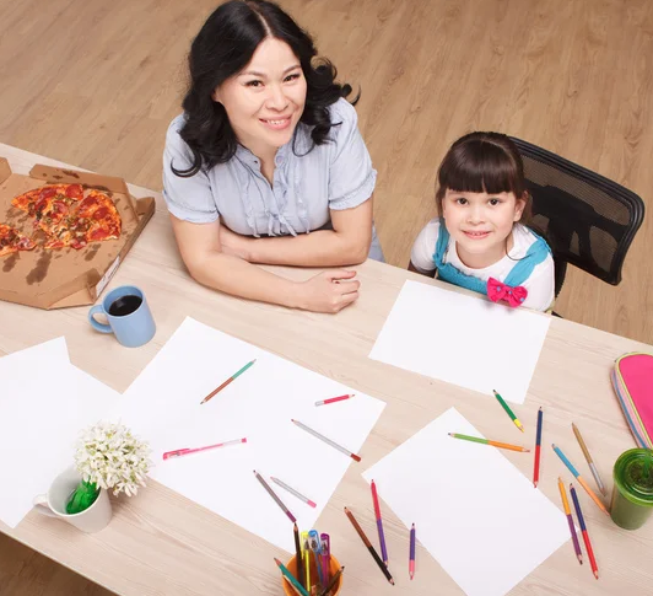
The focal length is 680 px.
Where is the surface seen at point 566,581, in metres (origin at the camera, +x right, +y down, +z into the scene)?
(0.39, 0.46, 1.11)

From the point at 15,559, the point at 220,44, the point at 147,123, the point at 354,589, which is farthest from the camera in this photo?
the point at 147,123

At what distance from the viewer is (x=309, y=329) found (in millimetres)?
1479

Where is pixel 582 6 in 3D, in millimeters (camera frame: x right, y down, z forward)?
(1365, -1552, 3626)

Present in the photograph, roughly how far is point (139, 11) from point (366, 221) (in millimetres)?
2833

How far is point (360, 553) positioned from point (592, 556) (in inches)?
15.2

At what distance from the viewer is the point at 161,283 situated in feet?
5.21

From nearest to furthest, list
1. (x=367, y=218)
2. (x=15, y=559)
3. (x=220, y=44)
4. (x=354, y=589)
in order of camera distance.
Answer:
(x=354, y=589)
(x=220, y=44)
(x=367, y=218)
(x=15, y=559)

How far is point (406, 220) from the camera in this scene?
9.16ft

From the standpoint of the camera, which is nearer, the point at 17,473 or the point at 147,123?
the point at 17,473

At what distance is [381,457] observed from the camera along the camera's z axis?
1271 mm

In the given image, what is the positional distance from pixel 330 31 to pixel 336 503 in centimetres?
298

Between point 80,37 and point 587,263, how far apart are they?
312 centimetres

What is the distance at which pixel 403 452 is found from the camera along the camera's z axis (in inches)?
50.2

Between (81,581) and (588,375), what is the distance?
1.56m

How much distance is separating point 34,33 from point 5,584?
9.63ft

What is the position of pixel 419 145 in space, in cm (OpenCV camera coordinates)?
(42, -68, 305)

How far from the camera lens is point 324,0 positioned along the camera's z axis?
150 inches

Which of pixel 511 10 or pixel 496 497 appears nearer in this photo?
pixel 496 497

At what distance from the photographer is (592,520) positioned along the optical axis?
3.84ft

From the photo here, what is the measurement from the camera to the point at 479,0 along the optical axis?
3.72 metres

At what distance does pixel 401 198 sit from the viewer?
2866 mm
